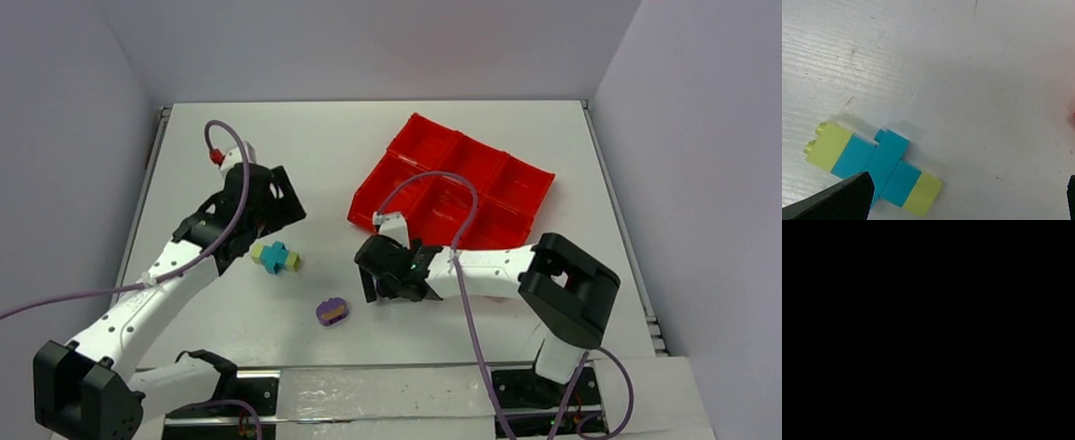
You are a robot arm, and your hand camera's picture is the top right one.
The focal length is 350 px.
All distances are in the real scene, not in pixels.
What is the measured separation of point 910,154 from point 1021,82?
0.12 metres

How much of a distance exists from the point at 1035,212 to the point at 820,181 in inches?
7.49

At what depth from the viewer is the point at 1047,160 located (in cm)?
31.3

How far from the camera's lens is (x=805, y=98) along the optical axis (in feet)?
0.95

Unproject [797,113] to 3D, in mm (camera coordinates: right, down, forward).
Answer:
(-100, 3, 288)

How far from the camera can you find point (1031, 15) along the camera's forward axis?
31.5 centimetres

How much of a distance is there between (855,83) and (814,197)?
0.18 meters

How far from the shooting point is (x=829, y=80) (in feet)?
0.96

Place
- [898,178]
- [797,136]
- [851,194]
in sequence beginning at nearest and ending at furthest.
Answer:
1. [851,194]
2. [898,178]
3. [797,136]

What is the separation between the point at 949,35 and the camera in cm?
30.4

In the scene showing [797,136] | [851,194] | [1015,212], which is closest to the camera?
[851,194]

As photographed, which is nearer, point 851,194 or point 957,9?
point 851,194

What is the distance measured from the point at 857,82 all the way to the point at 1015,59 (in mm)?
138

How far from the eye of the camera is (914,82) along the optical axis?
0.30 m

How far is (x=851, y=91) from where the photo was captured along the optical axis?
293mm

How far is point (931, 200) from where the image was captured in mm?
268

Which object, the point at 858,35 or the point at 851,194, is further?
the point at 858,35

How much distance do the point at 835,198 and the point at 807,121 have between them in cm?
18.2

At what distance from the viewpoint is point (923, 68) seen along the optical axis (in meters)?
0.30

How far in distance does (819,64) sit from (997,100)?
0.15m

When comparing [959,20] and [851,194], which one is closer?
[851,194]

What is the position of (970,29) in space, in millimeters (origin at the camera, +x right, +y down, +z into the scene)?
(37, -70, 307)

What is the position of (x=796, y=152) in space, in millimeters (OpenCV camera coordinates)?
(-101, 34, 287)
